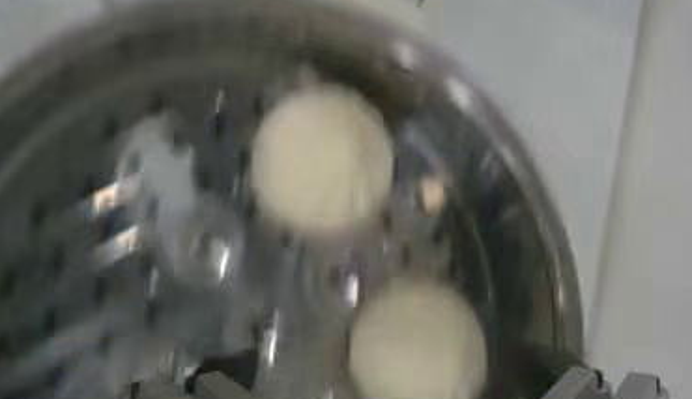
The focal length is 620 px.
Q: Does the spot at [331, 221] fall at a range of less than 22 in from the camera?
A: Yes.
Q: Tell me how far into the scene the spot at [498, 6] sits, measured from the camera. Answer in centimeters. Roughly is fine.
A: Roughly 58 cm.
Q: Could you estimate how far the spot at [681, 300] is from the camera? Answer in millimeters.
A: Roughly 494 mm.
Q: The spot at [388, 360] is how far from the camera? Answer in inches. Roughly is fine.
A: Roughly 12 in.
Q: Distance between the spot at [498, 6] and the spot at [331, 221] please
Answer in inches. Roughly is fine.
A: Roughly 15 in.
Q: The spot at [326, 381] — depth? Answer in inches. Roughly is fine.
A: Roughly 12 in.
